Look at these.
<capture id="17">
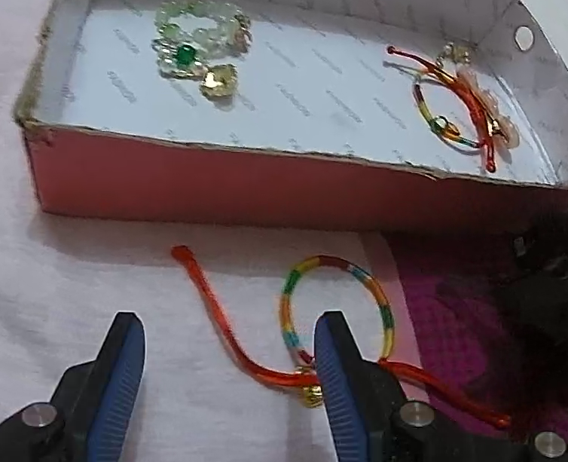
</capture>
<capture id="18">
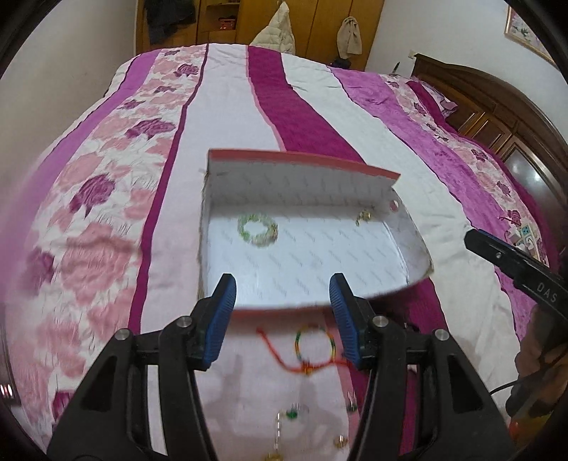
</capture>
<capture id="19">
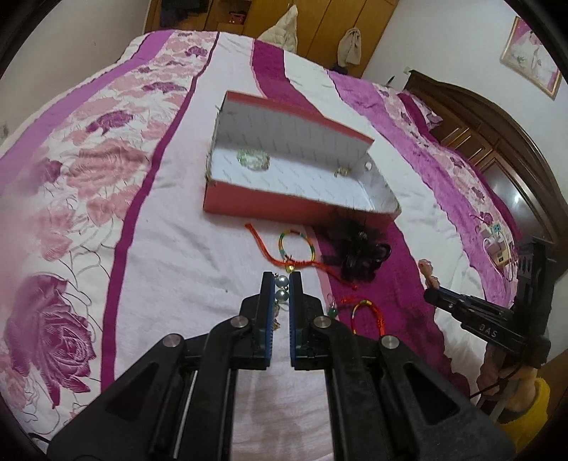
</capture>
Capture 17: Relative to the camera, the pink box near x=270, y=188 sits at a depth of 0.143 m.
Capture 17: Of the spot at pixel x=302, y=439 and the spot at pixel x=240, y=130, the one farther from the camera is the spot at pixel x=240, y=130.
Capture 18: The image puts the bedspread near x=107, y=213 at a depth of 0.225 m.
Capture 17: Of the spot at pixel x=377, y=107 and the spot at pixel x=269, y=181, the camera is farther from the spot at pixel x=377, y=107.
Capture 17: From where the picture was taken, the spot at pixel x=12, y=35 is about 0.181 m away.
